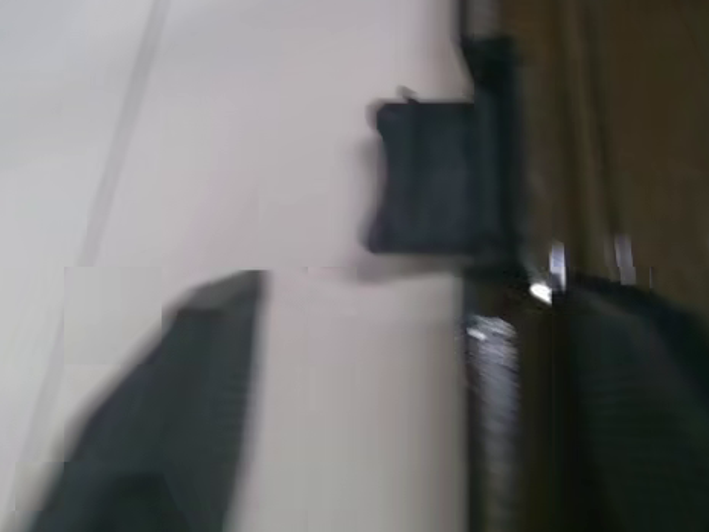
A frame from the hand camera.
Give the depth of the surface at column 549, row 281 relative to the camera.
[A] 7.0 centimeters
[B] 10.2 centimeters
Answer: [B]
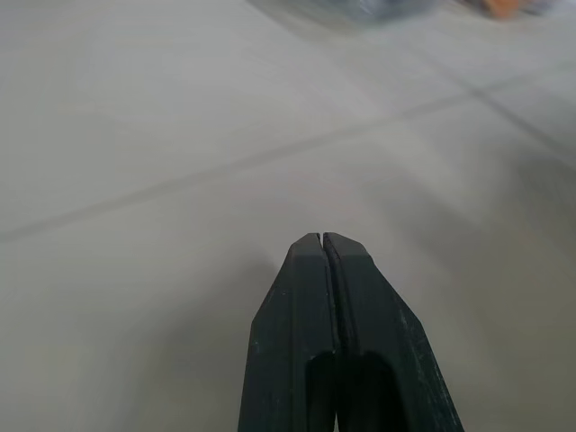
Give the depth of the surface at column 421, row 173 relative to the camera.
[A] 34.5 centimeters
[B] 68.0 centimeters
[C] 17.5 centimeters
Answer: [C]
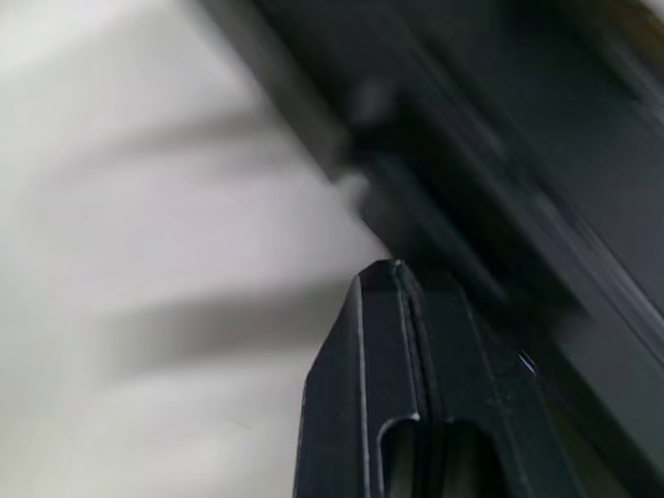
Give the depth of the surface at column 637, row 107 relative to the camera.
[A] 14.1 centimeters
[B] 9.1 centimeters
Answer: [B]
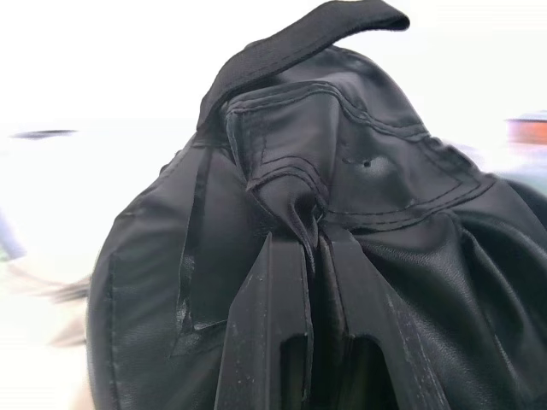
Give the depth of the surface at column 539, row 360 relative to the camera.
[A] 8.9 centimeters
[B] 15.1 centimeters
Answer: [A]
